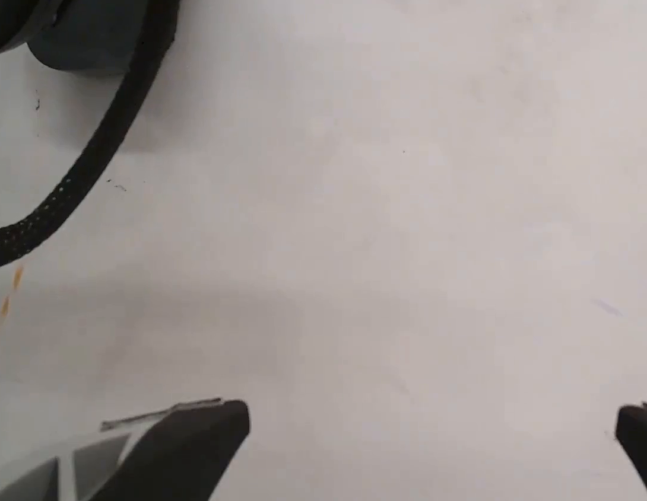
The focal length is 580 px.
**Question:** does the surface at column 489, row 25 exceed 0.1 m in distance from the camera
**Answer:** Yep.

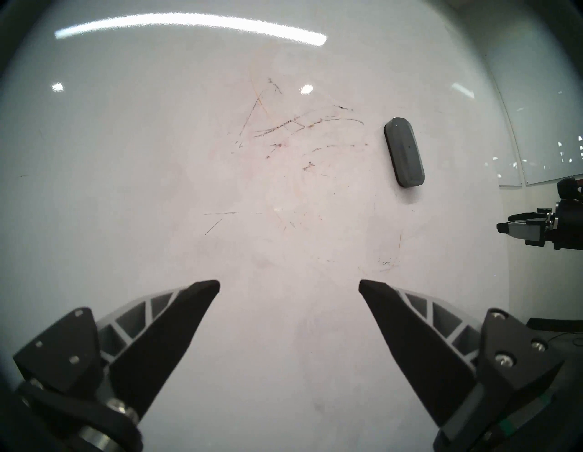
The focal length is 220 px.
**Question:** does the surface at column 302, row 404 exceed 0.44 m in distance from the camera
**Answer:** Nope.

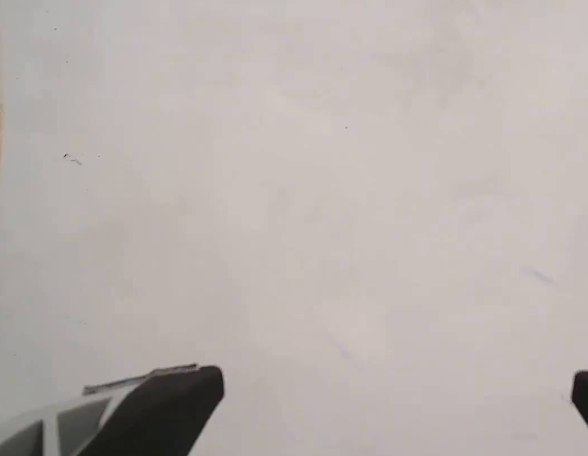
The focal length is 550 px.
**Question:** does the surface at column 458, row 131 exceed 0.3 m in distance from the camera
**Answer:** Nope.

